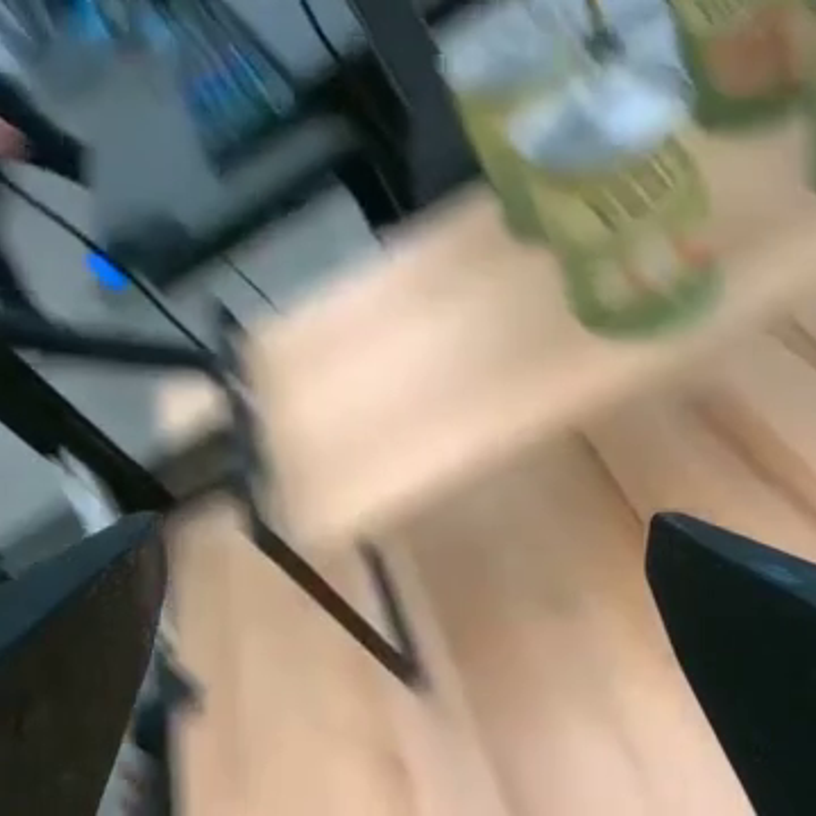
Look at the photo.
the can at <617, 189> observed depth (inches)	10.9
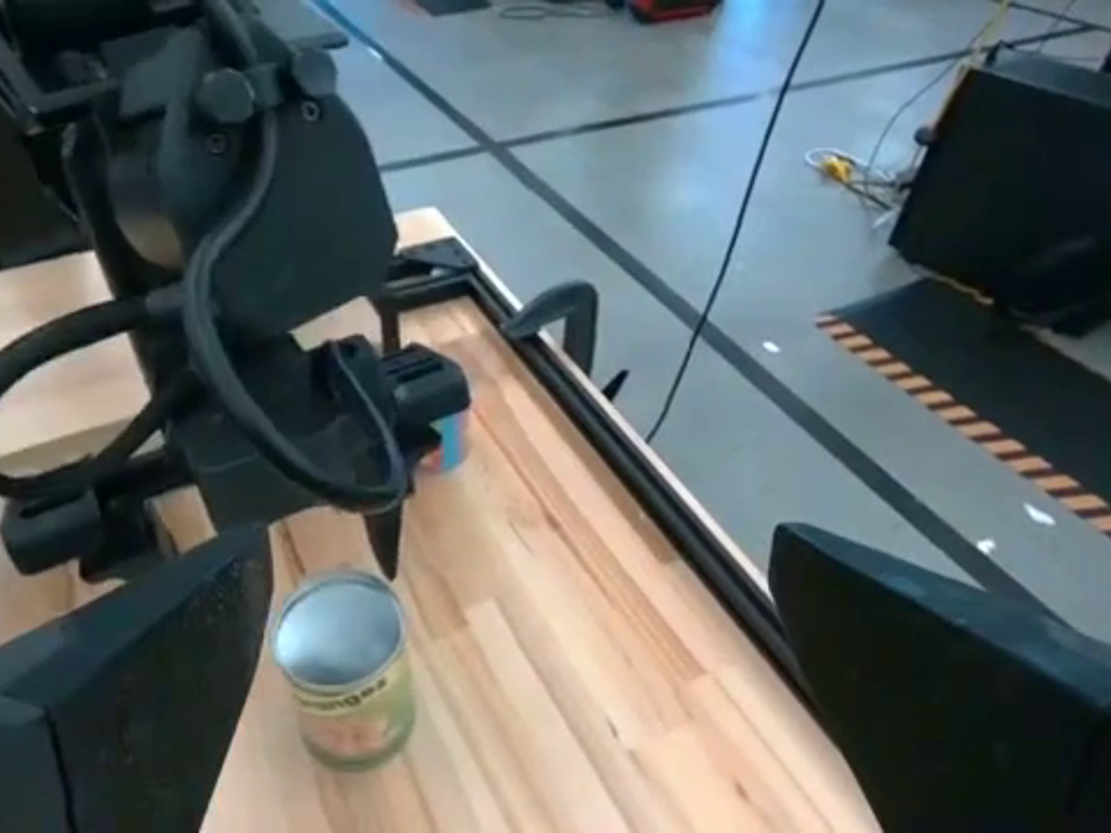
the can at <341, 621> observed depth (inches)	15.0
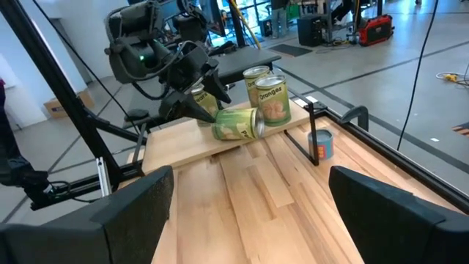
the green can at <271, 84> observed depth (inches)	19.7
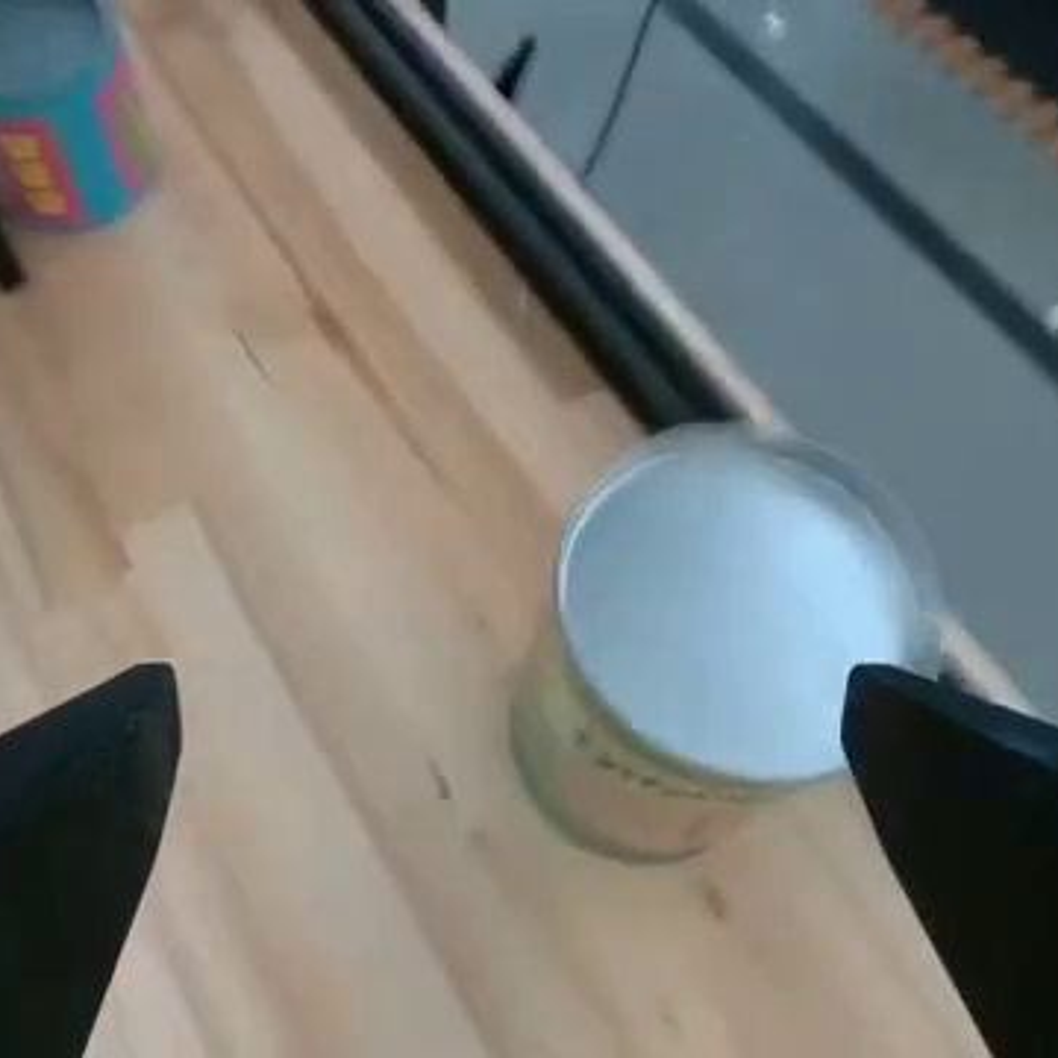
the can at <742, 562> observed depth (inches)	7.0
